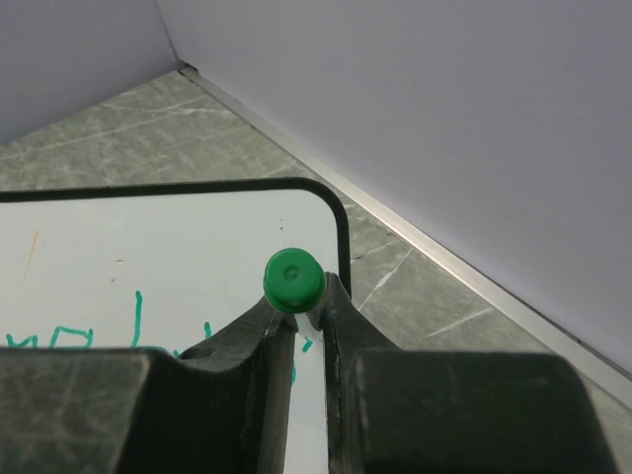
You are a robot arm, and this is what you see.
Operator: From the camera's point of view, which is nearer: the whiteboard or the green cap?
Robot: The green cap
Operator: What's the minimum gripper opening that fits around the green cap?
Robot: 1.4 centimeters
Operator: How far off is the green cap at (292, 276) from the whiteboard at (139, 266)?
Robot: 13.4 centimeters
